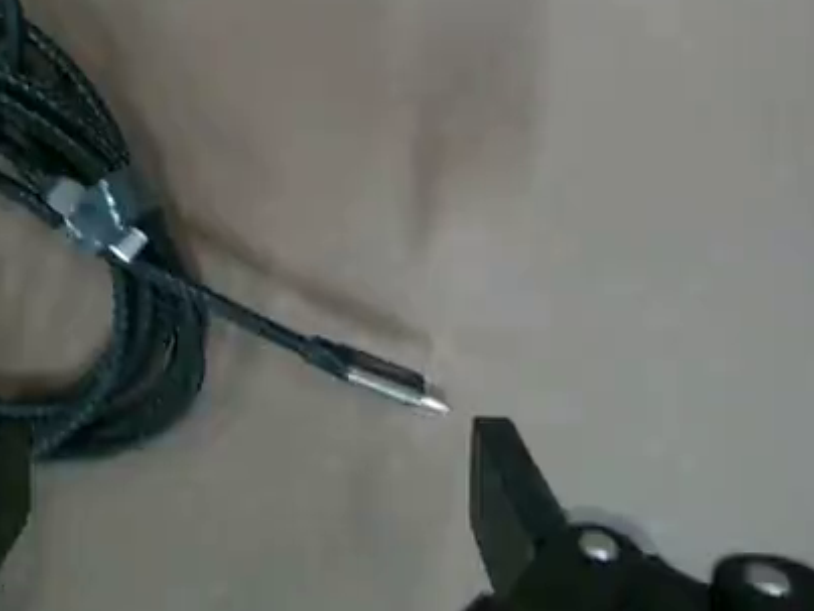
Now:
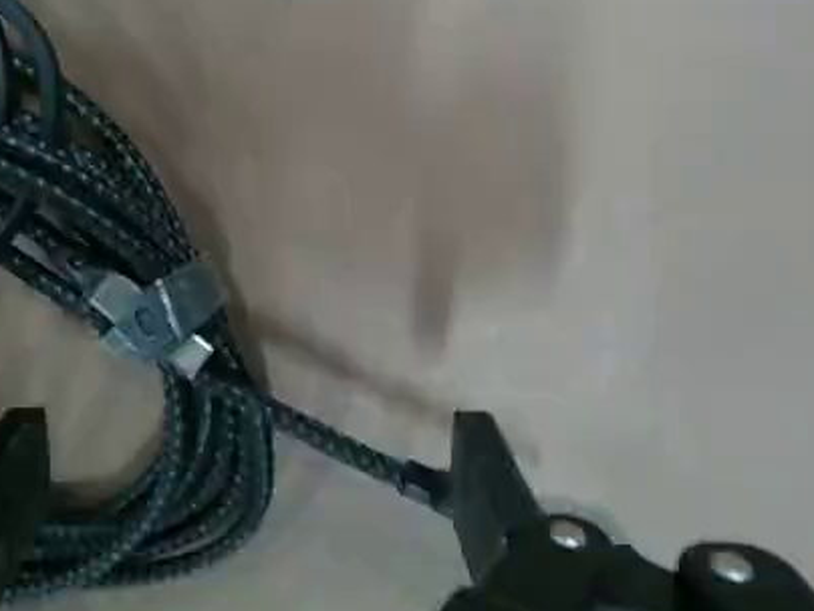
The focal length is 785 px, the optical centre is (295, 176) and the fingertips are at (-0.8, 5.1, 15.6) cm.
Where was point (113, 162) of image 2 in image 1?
[67, 89]
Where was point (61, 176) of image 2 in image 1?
[22, 95]
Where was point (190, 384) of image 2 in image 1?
[132, 273]
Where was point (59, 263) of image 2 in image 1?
[22, 172]
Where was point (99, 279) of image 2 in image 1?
[54, 184]
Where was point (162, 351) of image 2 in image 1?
[104, 240]
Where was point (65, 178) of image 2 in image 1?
[25, 96]
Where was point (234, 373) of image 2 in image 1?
[169, 262]
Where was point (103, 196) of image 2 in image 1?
[56, 111]
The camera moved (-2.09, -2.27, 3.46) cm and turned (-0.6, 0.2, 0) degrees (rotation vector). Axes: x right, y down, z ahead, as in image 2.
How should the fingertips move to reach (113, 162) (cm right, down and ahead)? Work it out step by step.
In image 1: (67, 89)
Lens distortion: small
With the camera's turn undone = (67, 89) rotated by (0.6, -0.2, 0) degrees = (64, 81)
Disparity in y = 81 - 162 = -81 px
Pixels from centre = 81 - 176 = -95 px
Depth = (focal length · move down - pixels from centre · move ahead) / disparity = (785 · (-2.27) - (-95) · 3.46) / (-81) = (-1781.95 - (-328.7)) / (-81) = -1453.25 / (-81) = 17.9 cm
Right of the camera = (x - centre x) · depth / focal length = (113 - 295) · 17.9 / 785 = -4.2 cm
Down from the camera = (y - centre y) · depth / focal length = (162 - 176) · 17.9 / 785 = -0.3 cm
Offset = (right, down, depth) - fingertips = (-4.2, -0.3, 17.9) - (-0.8, 5.1, 15.6) = (-3.4, -5.4, 2.3) cm
If I closed now, would that point be between the fingertips? no
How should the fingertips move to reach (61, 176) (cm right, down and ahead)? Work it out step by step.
In image 1: (22, 95)
Lens distortion: small
With the camera's turn undone = (22, 95) rotated by (0.6, -0.2, 0) degrees = (19, 87)
Disparity in y = 87 - 176 = -89 px
Pixels from centre = 87 - 176 = -89 px
Depth = (focal length · move down - pixels from centre · move ahead) / disparity = (785 · (-2.27) - (-89) · 3.46) / (-89) = (-1781.95 - (-307.94)) / (-89) = -1474.01 / (-89) = 16.6 cm
Right of the camera = (x - centre x) · depth / focal length = (61 - 295) · 16.6 / 785 = -4.9 cm
Down from the camera = (y - centre y) · depth / focal length = (176 - 176) · 16.6 / 785 = 0.0 cm
Offset = (right, down, depth) - fingertips = (-4.9, 0.0, 16.6) - (-0.8, 5.1, 15.6) = (-4.1, -5.1, 1.0) cm
If I closed now, would that point be between the fingertips? no
